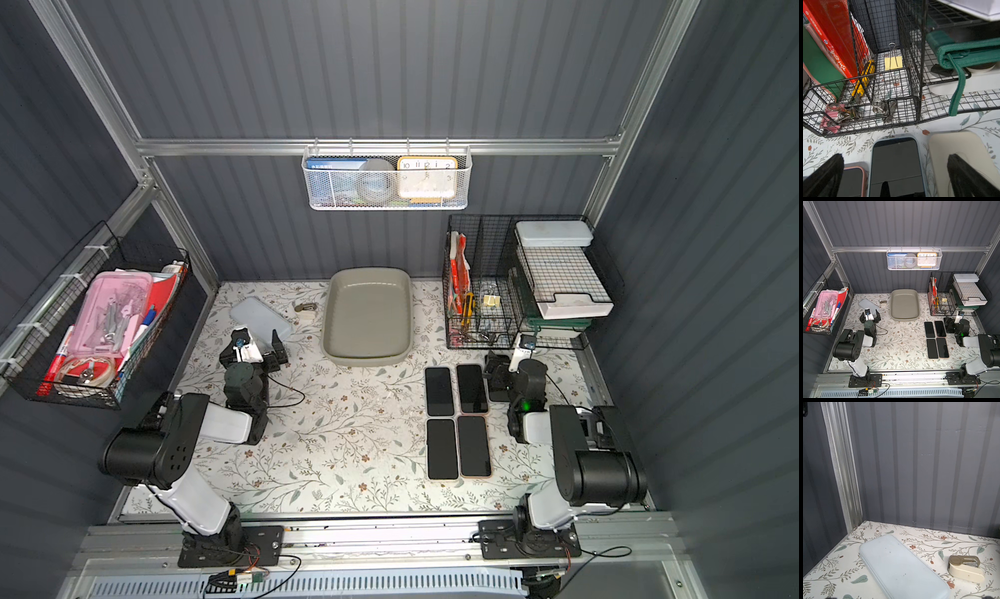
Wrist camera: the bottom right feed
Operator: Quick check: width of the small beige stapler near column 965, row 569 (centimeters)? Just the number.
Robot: 6
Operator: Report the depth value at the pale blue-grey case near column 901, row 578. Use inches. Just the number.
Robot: 10
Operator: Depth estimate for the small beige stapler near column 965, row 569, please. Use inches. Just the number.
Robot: 11
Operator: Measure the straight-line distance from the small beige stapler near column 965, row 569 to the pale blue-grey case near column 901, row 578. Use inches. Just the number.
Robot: 5
